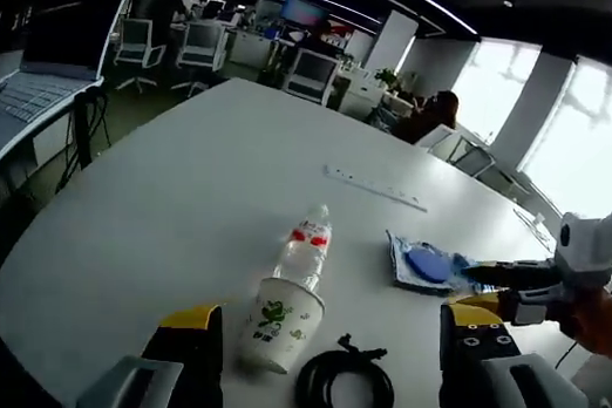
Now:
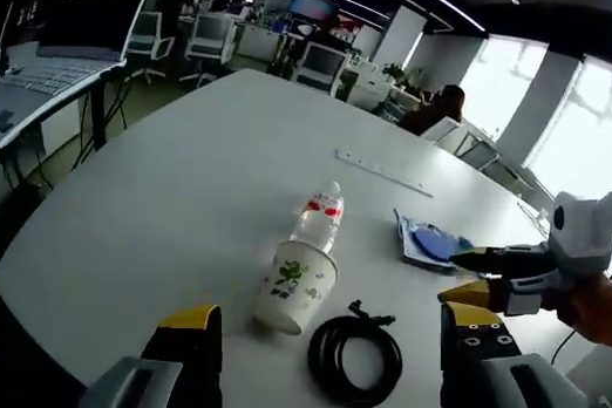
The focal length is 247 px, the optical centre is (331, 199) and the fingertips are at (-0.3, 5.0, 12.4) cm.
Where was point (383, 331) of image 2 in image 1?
[375, 365]
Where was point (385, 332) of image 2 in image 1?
[376, 366]
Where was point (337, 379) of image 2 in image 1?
out of view
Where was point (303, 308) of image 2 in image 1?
[287, 351]
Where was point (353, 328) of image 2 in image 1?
[343, 363]
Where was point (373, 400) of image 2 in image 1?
out of view
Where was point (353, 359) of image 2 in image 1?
[342, 395]
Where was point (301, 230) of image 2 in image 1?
[287, 260]
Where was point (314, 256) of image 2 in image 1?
[299, 295]
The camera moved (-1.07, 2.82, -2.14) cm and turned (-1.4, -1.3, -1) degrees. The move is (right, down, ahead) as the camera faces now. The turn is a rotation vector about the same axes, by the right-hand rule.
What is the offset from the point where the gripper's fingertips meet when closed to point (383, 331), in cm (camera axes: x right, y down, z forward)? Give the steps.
Match in image 1: (375, 365)
Lens distortion: too large to triangulate
Estimated depth ≈ 26.1 cm
Right of the camera ≈ 6.3 cm
Down from the camera ≈ 15.8 cm
From the fingertips = (right, down, depth) - fingertips = (6.3, 15.8, 26.1) - (-0.3, 5.0, 12.4) = (6.6, 10.8, 13.7) cm
If I closed now, would that point be between the fingertips? no
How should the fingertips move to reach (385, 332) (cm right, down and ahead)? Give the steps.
Match in image 1: (376, 366)
Lens distortion: too large to triangulate
Estimated depth ≈ 26.0 cm
Right of the camera ≈ 6.5 cm
Down from the camera ≈ 15.9 cm
From the fingertips = (right, down, depth) - fingertips = (6.5, 15.9, 26.0) - (-0.3, 5.0, 12.4) = (6.8, 10.9, 13.6) cm
If I closed now, would that point be between the fingertips? no
